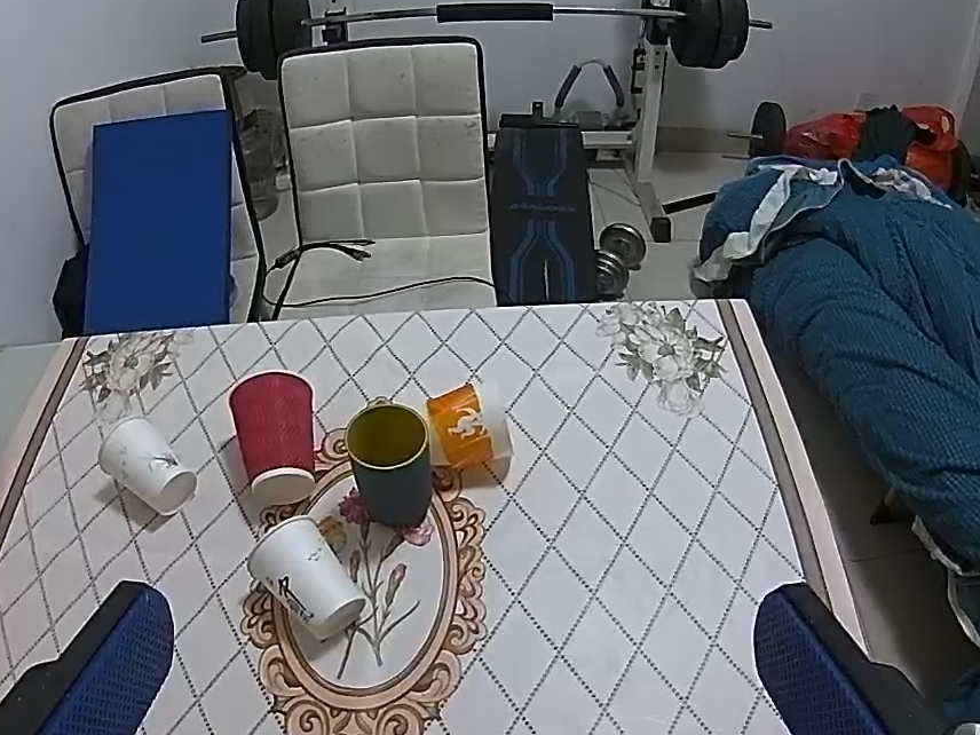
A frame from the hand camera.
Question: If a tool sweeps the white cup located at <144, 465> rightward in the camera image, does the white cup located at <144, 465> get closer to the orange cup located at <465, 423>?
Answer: yes

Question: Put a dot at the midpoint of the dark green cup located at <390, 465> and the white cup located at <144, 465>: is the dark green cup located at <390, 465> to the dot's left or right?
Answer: right

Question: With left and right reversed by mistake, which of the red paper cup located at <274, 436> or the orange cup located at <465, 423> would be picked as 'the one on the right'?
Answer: the red paper cup

